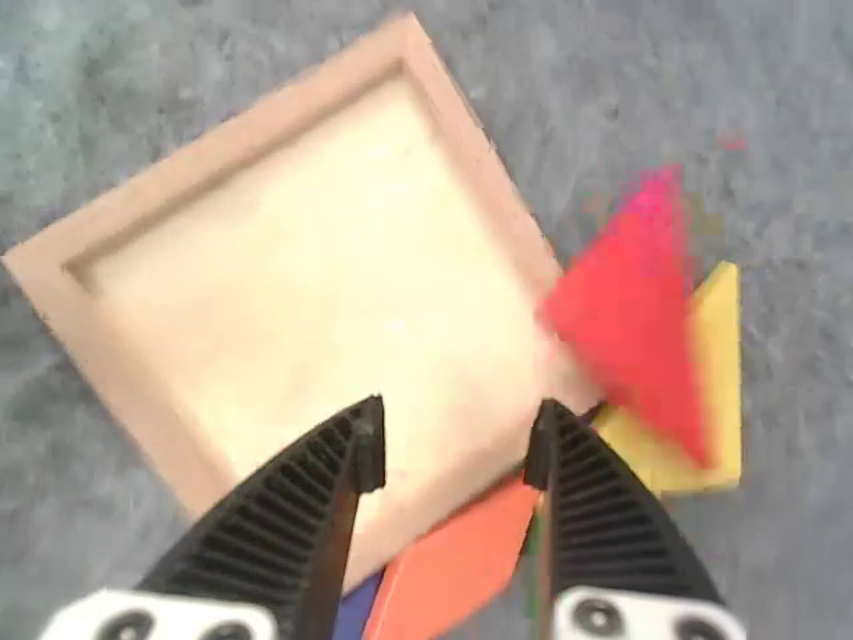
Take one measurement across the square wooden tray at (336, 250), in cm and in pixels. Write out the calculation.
Real span ≈ 13.1 cm
Opposite edges: (138, 443), (526, 210)
Span in the image = √((526 − 138)² + (443 − 210)²) = 453 px
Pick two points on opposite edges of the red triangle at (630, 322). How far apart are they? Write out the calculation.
Real span ≈ 4.4 cm
Opposite edges: (556, 331), (687, 317)
Span in the image = √((687 − 556)² + (331 − 317)²) = 132 px
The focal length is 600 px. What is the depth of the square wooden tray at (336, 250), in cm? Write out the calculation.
Depth = focal length × real span ÷ span in the image = 600 × 13.1 ÷ 453 = 17.4 cm
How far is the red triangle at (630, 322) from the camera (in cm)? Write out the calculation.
Depth = focal length × real span ÷ span in the image = 600 × 4.4 ÷ 132 = 20.0 cm
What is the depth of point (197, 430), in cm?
17.1
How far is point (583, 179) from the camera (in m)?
0.192
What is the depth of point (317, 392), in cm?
17.9
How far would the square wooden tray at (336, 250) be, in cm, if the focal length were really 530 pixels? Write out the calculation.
Depth = focal length × real span ÷ span in the image = 530 × 13.1 ÷ 453 = 15.3 cm
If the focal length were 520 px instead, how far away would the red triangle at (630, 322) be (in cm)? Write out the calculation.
Depth = focal length × real span ÷ span in the image = 520 × 4.4 ÷ 132 = 17.3 cm
